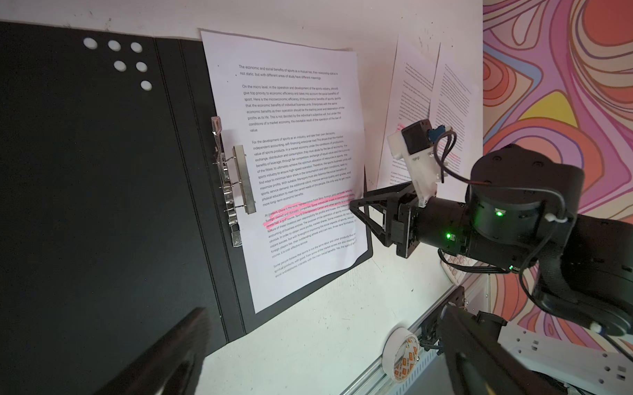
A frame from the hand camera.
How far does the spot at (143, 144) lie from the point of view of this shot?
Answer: Maybe 8.4 in.
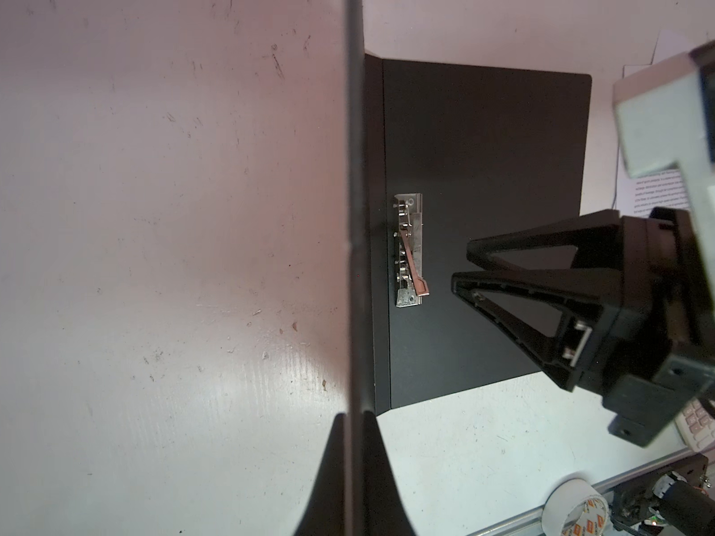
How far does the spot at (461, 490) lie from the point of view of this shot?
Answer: Maybe 14.5 in.
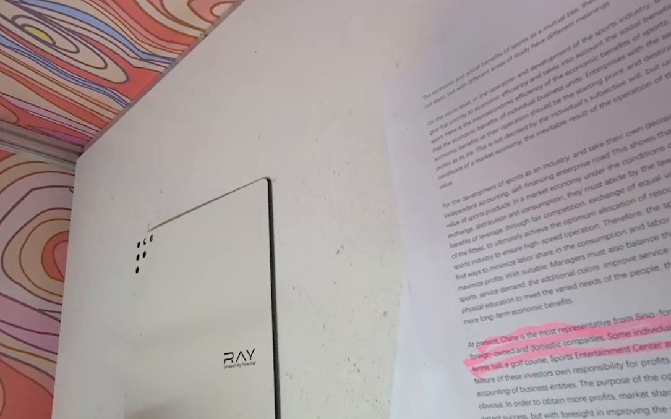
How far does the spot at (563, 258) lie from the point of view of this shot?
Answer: Maybe 8.5 in.
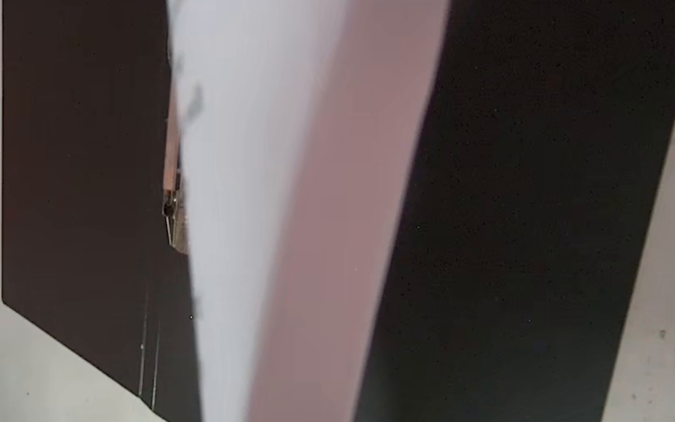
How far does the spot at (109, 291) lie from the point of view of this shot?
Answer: Maybe 14.6 in.
